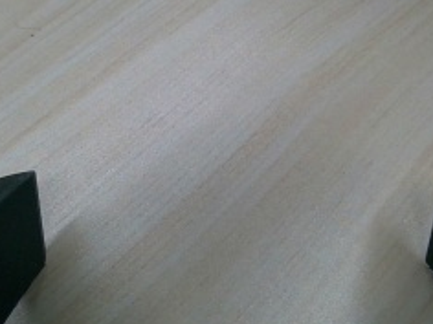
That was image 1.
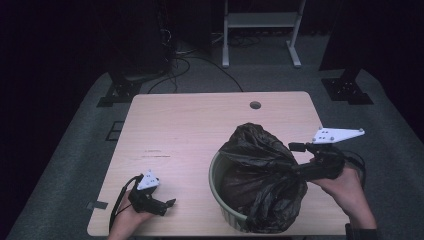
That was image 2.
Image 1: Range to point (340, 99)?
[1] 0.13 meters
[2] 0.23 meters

1

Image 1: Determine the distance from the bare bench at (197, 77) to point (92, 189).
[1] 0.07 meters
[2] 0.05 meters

2

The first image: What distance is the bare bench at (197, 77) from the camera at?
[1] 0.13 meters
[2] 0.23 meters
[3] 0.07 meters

1

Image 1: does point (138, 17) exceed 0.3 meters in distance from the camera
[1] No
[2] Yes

1

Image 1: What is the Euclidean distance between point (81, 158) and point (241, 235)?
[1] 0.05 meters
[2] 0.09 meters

1

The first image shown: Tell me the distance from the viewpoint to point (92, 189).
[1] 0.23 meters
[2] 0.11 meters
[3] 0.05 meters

2

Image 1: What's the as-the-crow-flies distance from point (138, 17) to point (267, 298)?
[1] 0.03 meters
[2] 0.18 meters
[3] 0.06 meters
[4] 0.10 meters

4

